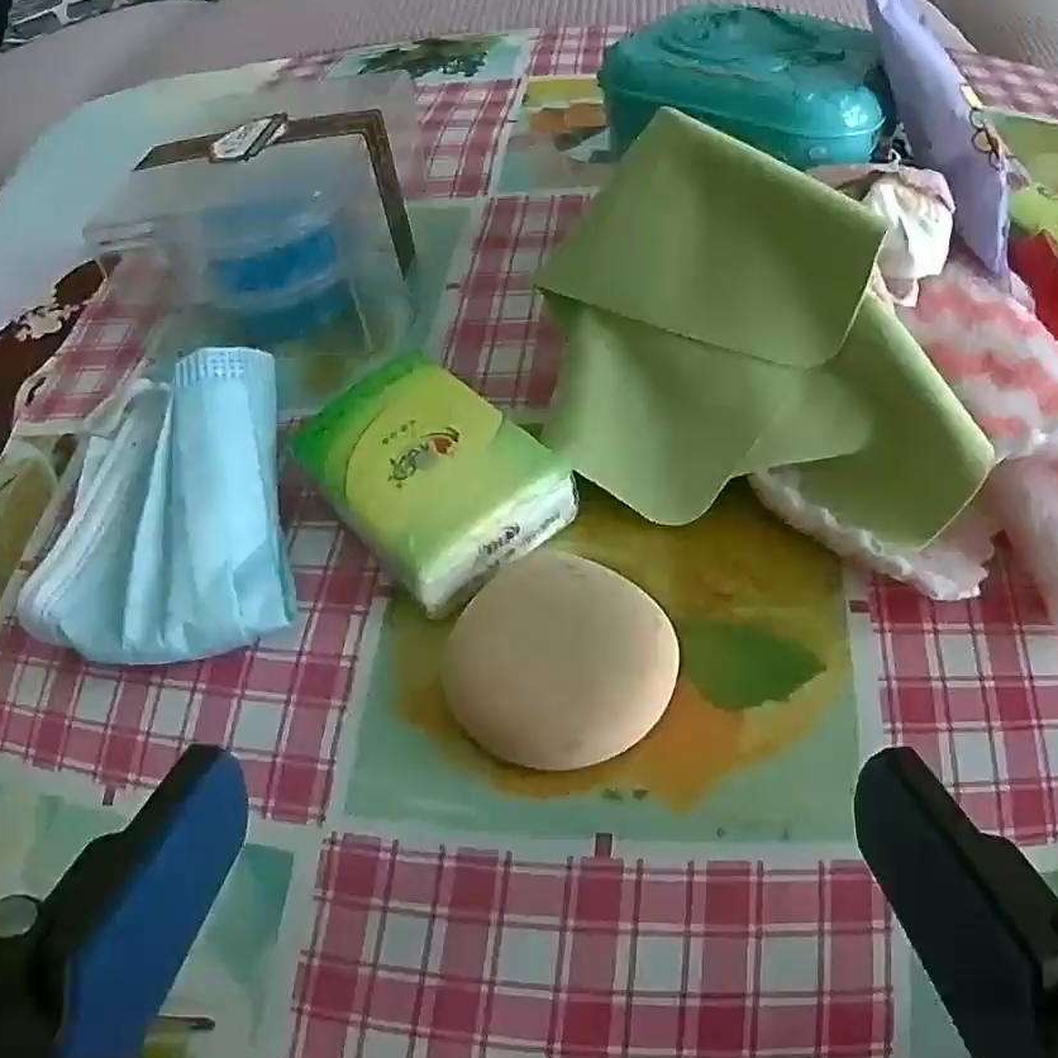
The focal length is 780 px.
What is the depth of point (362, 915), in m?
0.147
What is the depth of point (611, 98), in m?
0.190
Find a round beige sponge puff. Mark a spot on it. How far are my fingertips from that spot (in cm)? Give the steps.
Where the fingertips would meet: at (544, 742), depth ≈ 13.1 cm
Round beige sponge puff: at (560, 663), depth ≈ 16.1 cm
Ahead = object depth − fingertip depth = 16.1 − 13.1 = 3.0 cm
Right of the fingertips ≈ 0.3 cm
Down from the fingertips ≈ -0.9 cm
Straight-line distance = √(ahead² + right² + down²) = √(3.0² + 0.3² + (-0.9)²) = 3.1 cm
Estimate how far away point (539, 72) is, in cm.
36.3
